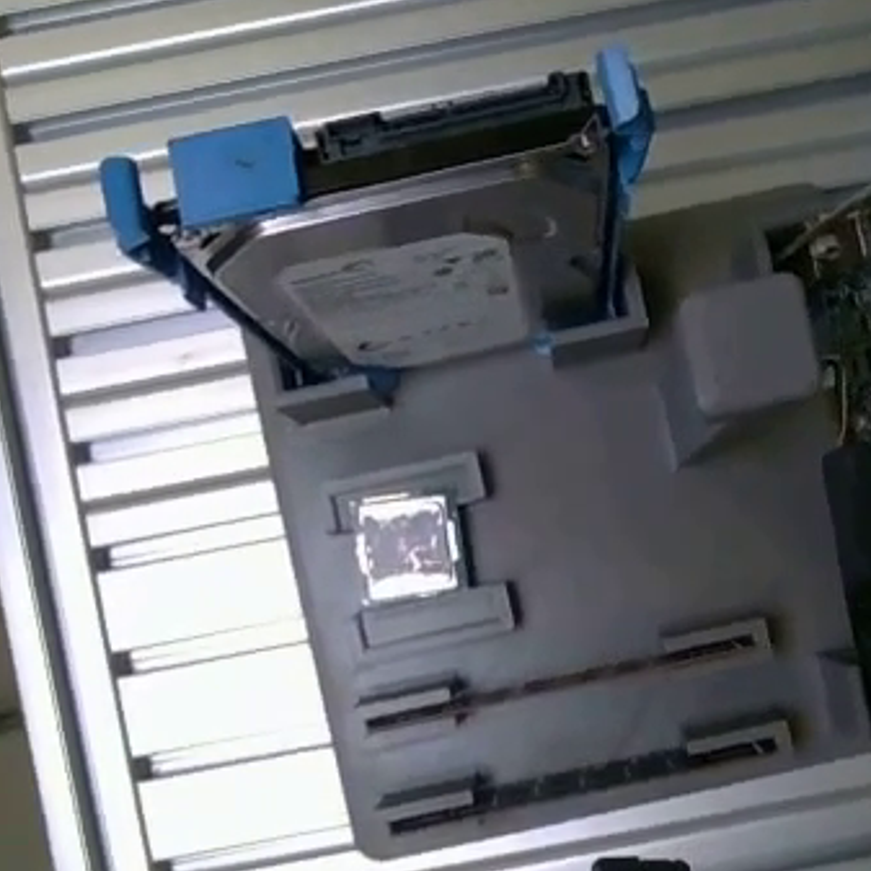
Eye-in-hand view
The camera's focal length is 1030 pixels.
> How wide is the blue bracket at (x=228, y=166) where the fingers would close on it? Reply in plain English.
I'd put it at 2.6cm.
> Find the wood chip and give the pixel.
I don't see the wood chip anywhere in the frame.
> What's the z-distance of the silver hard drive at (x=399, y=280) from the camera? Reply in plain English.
The silver hard drive at (x=399, y=280) sits about 27.1cm away.
